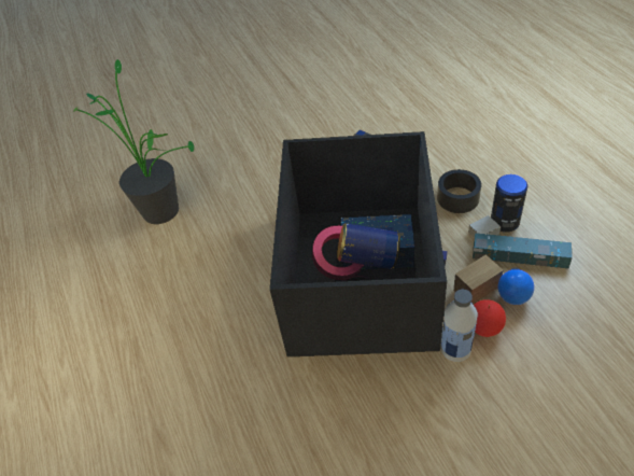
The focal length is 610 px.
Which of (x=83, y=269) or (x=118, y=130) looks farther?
(x=118, y=130)

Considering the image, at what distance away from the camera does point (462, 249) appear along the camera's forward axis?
134.7cm

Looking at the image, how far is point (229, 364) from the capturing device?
120.9 cm

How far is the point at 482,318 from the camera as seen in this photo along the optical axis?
45.29 inches

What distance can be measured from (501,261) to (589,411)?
1.196 feet

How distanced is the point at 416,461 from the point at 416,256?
0.457 metres

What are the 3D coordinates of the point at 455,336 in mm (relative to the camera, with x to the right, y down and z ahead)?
(251, 178, 1100)

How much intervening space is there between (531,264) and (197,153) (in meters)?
0.904

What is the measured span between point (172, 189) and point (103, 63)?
31.98 inches

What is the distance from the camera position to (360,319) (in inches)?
43.52

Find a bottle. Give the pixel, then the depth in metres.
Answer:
[459, 327], 1.078 metres

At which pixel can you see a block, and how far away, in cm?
(478,278), 122.1 cm

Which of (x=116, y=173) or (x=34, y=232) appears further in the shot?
(x=116, y=173)

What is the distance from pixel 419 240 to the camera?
1372mm

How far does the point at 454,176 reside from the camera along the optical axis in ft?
4.757

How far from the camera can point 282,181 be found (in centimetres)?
122.5

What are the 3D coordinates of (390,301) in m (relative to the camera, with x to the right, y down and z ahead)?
(0.128, 0.110, 1.062)

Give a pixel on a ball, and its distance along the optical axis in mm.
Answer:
(516, 287), 1187 mm

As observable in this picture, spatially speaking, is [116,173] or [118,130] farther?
[118,130]

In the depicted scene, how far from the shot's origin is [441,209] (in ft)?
4.704
